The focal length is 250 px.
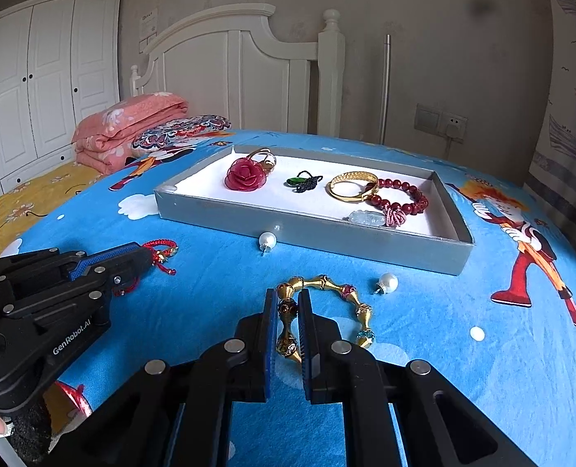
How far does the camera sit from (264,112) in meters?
0.940

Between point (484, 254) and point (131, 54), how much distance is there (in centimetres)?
227.8

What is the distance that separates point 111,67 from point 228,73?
1498 millimetres

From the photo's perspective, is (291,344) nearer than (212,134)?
Yes

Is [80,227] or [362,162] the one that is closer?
[80,227]

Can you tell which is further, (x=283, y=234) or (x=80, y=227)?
(x=80, y=227)

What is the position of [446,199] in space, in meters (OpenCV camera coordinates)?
(0.171, -0.037, 0.233)

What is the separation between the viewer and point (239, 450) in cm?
8.1

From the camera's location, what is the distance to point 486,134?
572 mm

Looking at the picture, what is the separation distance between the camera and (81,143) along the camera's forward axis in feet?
3.233

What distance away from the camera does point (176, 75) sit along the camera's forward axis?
3.590 ft

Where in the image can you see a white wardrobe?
(37, 88)

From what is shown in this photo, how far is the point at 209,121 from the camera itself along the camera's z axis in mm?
783

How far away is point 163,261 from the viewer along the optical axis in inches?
7.40

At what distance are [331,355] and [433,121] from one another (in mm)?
844

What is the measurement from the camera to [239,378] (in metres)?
0.063

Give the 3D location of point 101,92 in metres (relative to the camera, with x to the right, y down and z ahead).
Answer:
(-1.554, -1.190, 1.449)

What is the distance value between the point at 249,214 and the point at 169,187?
10.9cm
